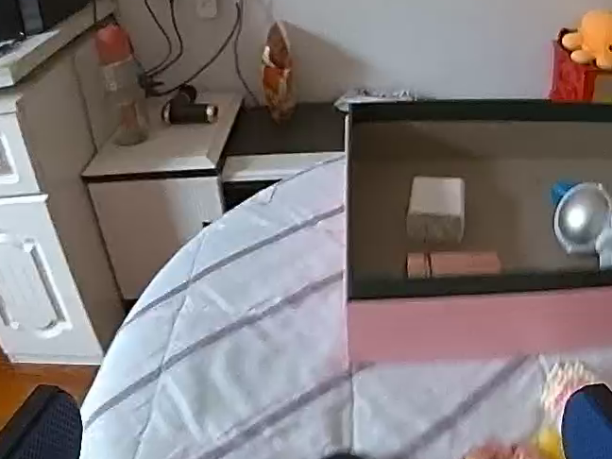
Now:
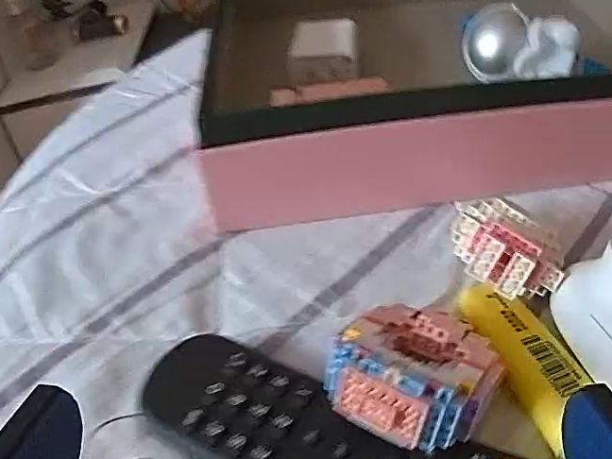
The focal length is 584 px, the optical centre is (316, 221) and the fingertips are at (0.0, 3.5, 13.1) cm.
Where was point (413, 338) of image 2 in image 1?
out of view
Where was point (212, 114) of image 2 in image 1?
[356, 275]
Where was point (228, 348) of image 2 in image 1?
out of view
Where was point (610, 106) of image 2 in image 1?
out of view
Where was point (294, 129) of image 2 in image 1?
[423, 294]
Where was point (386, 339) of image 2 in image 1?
out of view
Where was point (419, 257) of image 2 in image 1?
[511, 400]
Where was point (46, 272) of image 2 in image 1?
[200, 380]
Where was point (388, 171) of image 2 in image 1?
[490, 328]
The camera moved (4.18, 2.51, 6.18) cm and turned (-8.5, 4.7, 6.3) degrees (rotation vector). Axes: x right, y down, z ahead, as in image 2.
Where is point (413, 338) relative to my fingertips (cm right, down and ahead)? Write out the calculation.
In image 1: out of view, so can't triangulate
Depth: about 17.6 cm
Right of the camera = (x - centre x) * depth / focal length = (413 - 316) * 17.6 / 584 = 2.9 cm
Down from the camera = (y - centre y) * depth / focal length = (338 - 221) * 17.6 / 584 = 3.5 cm
Offset = (right, down, depth) - fingertips = (2.9, 3.5, 17.6) - (0.0, 3.5, 13.1) = (2.9, 0.0, 4.5) cm
Between the fingers? no
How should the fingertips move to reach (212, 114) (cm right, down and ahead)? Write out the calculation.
In image 1: (356, 275)
Lens distortion: small
Corrected for the turn = (356, 275) rotated by (8.5, -4.7, -6.3) degrees = (309, 186)
Parallax in x = 309 - 212 = 97 px
Pixels from centre = 309 - 316 = -7 px
Depth = (focal length * move right - pixels from centre * move ahead) / parallax = (584 * 4.18 - (-7) * 6.18) / 97 = (2441.12 - (-43.26)) / 97 = 2484.38 / 97 = 25.6 cm
Right of the camera = (x - centre x) * depth / focal length = (212 - 316) * 25.6 / 584 = -4.6 cm
Down from the camera = (y - centre y) * depth / focal length = (114 - 221) * 25.6 / 584 = -4.7 cm
Offset = (right, down, depth) - fingertips = (-4.6, -4.7, 25.6) - (0.0, 3.5, 13.1) = (-4.6, -8.2, 12.5) cm
Between the fingers? no
